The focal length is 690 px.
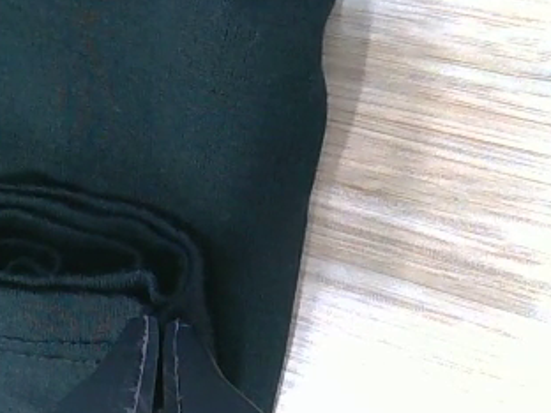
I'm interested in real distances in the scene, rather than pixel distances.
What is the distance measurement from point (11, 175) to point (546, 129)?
0.377 feet

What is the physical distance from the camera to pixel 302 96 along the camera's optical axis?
0.144m

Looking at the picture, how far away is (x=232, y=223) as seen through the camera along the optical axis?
6.00 inches

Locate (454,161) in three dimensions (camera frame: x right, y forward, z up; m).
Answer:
(0.036, 0.148, 0.009)

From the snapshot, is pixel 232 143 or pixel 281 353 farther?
pixel 281 353

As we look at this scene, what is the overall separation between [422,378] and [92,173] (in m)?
0.091

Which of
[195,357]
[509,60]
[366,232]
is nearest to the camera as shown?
[195,357]

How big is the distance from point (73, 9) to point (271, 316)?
0.268 ft

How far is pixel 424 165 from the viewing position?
0.492ft

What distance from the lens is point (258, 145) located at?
0.146 metres

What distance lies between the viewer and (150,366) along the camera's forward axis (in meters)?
0.109

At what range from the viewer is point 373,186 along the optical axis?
155 millimetres

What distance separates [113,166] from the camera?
0.502 feet

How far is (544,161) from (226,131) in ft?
0.204

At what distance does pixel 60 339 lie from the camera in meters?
0.157

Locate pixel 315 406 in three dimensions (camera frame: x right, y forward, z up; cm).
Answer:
(1.0, 17.9, -5.2)

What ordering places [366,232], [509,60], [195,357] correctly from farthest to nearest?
[366,232] > [509,60] > [195,357]

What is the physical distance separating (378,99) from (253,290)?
5.0cm

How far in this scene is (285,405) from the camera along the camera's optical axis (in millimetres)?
182

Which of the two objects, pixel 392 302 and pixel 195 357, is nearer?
pixel 195 357

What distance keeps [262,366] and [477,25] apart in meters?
0.089

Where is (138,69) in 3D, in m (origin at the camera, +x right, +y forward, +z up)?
(-0.029, 0.144, 0.029)
